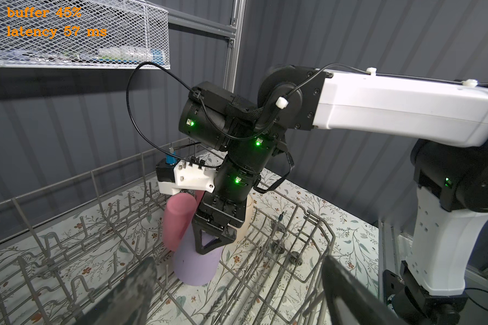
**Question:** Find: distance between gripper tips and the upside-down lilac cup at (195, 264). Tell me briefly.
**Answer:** Approximately 24.9 cm.

